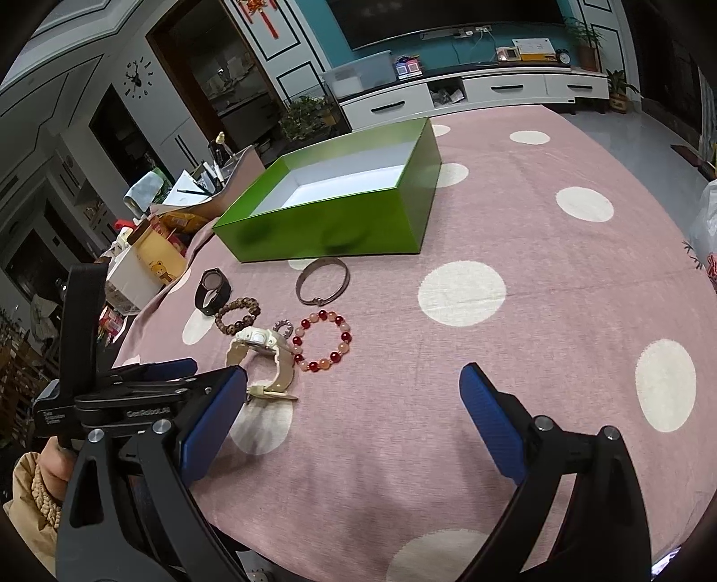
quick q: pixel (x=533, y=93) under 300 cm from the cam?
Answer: Yes.
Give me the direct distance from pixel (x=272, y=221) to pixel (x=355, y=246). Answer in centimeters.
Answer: About 9.8 cm apart.
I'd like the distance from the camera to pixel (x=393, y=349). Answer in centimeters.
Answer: Somewhere near 20.4 cm.
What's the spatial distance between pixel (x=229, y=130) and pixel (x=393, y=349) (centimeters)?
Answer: 338.8 cm
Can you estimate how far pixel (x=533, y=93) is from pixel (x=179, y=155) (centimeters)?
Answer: Approximately 333.9 cm.
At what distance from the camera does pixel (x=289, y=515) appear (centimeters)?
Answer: Around 14.1 cm.
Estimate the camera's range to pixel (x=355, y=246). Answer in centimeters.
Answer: That's 27.9 cm.
